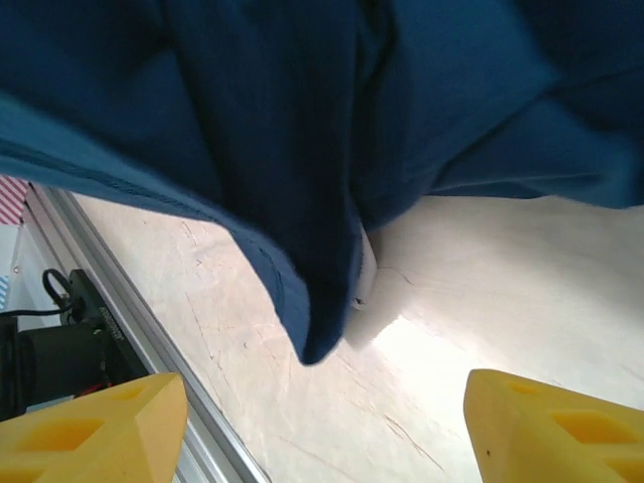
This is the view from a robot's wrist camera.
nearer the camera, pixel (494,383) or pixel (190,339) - pixel (494,383)
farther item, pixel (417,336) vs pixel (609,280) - pixel (417,336)
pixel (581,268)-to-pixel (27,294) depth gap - 393 millimetres
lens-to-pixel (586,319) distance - 135 millimetres
